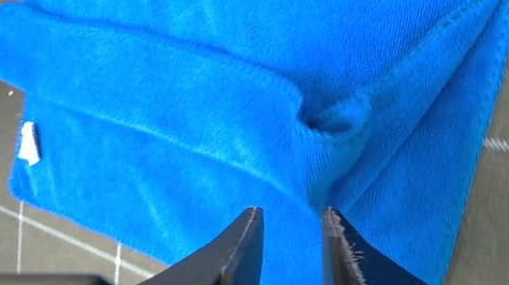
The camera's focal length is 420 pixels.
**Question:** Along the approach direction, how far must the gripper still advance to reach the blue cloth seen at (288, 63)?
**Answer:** Around 0.075m.

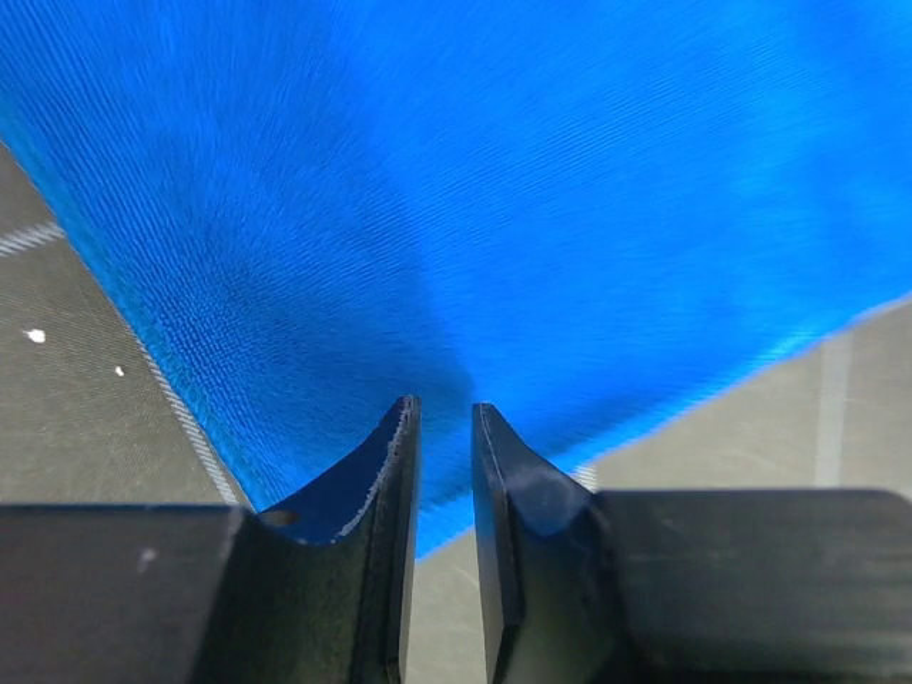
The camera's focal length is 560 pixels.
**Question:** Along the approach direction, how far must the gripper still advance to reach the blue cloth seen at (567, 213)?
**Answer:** Around 0.042m.

